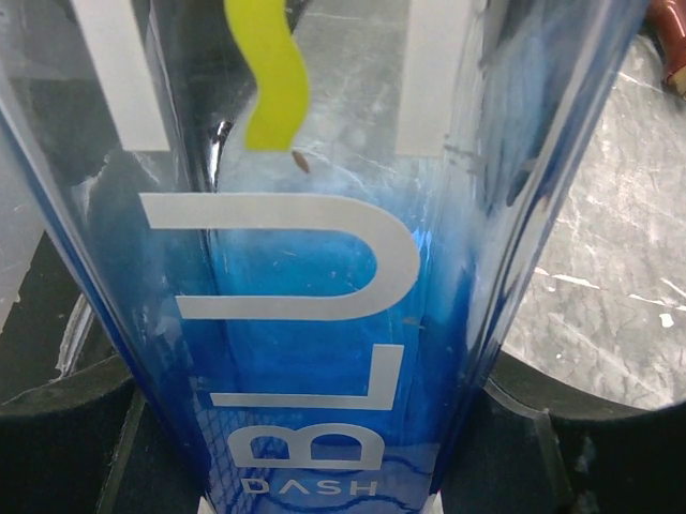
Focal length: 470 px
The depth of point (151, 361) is 0.07 metres.
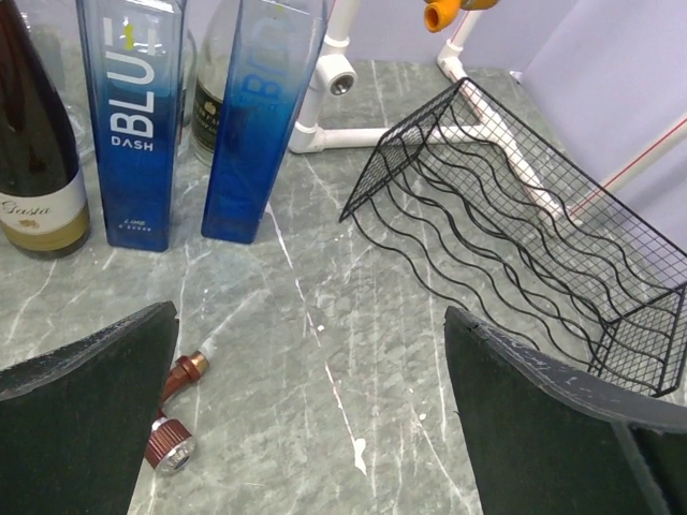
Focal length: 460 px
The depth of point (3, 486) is 0.07 metres.
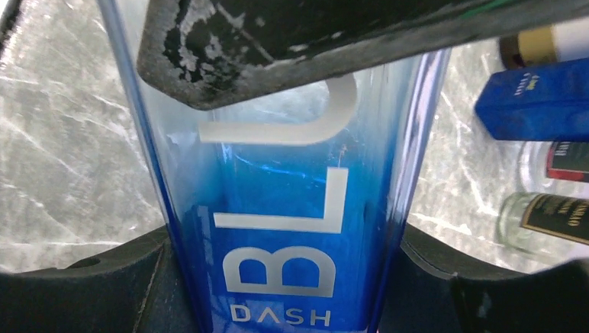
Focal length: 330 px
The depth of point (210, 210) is 0.07 metres.
